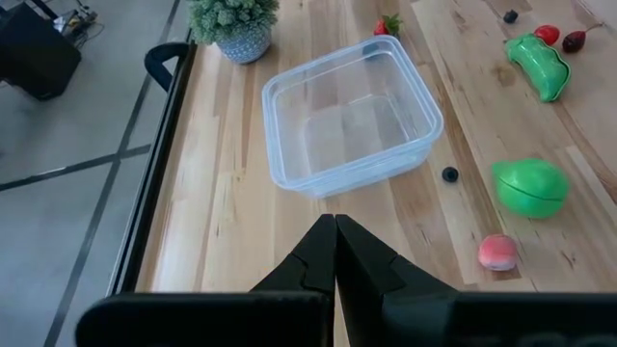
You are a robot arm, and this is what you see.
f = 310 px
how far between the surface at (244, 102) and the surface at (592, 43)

roughly 434 millimeters

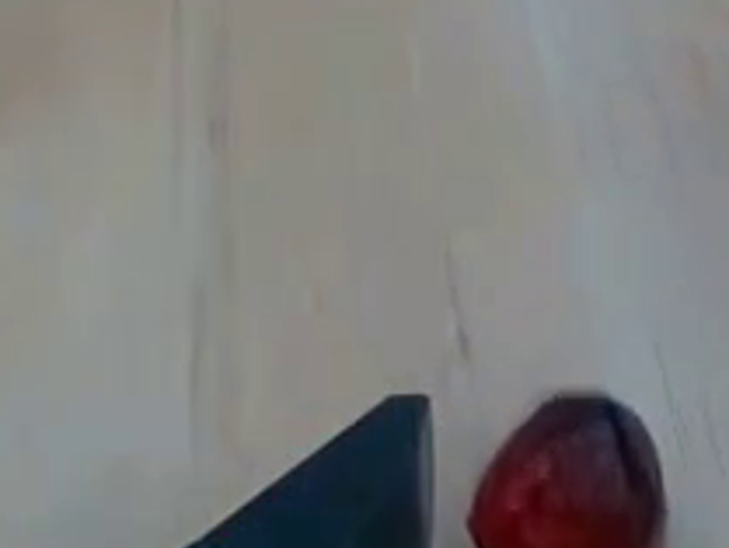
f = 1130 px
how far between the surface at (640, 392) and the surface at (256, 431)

roughly 45 millimeters

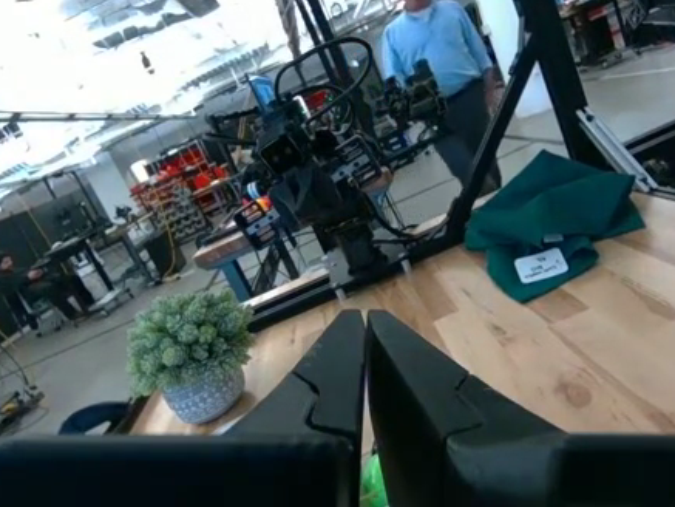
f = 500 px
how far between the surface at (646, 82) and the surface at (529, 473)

roughly 4732 millimeters

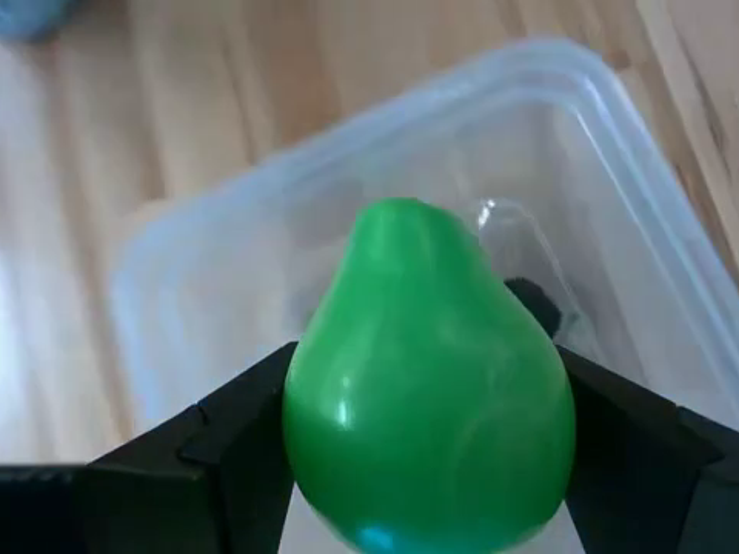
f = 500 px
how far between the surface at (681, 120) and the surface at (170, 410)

roughly 251 millimeters

